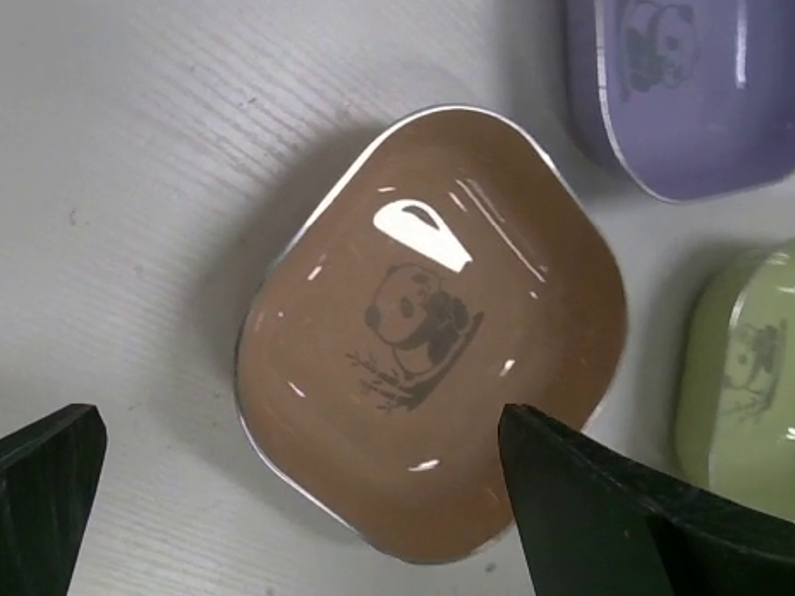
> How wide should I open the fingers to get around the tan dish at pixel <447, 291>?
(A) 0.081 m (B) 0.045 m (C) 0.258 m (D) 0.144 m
(D)
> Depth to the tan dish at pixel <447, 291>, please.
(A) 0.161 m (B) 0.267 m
(B)
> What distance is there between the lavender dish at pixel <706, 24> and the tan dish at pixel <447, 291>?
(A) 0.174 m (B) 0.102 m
(A)
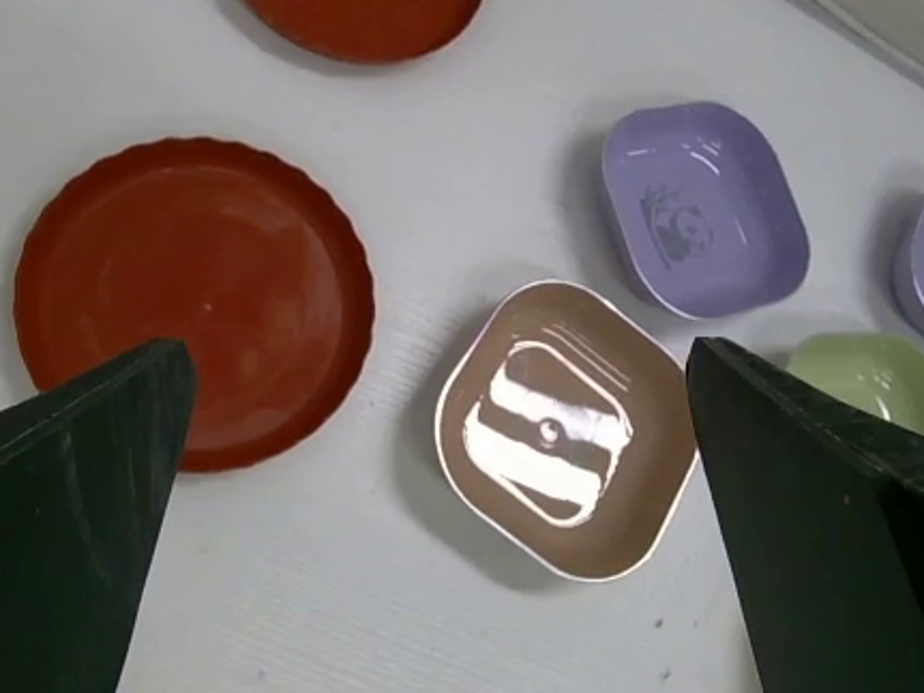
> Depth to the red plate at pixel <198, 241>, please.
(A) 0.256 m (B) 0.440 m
(B)
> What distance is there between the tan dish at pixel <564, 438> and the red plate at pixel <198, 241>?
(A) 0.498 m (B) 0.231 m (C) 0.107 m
(B)
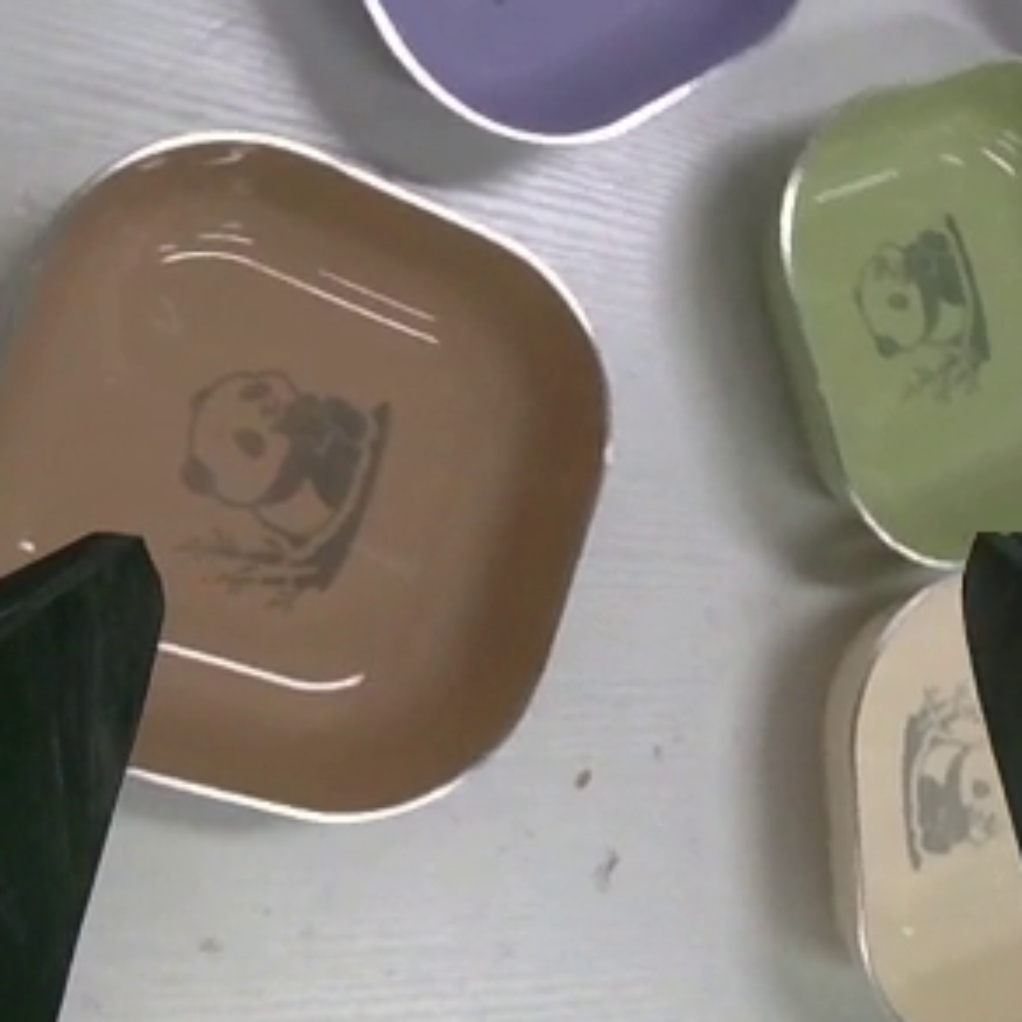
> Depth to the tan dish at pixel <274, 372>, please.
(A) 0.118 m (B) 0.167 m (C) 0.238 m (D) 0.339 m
(D)
